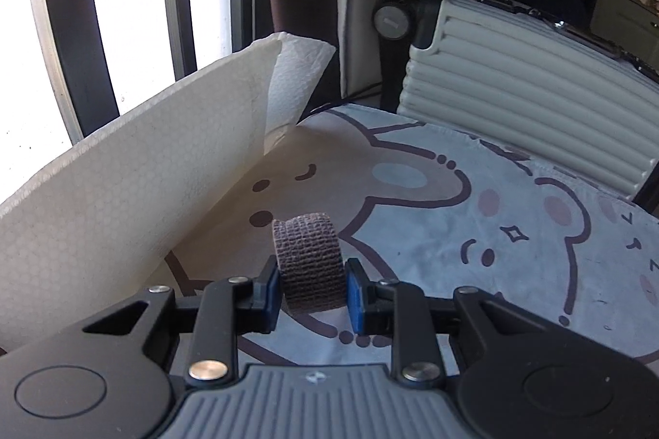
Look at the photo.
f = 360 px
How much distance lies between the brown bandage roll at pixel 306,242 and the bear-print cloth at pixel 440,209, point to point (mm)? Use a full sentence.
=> The 3D distance between the brown bandage roll at pixel 306,242 and the bear-print cloth at pixel 440,209 comes to 294 mm.
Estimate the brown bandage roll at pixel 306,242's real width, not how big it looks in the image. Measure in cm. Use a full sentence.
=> To fit around the brown bandage roll at pixel 306,242, the fingers should spread 2.4 cm.
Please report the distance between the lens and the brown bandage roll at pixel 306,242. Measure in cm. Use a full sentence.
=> The brown bandage roll at pixel 306,242 has a depth from the camera of 13.6 cm.
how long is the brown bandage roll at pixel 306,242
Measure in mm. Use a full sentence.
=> The object referred to as the brown bandage roll at pixel 306,242 is roughly 39 mm long.
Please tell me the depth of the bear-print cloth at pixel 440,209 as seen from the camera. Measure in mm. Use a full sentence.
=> The bear-print cloth at pixel 440,209 appears at a camera distance of 392 mm.
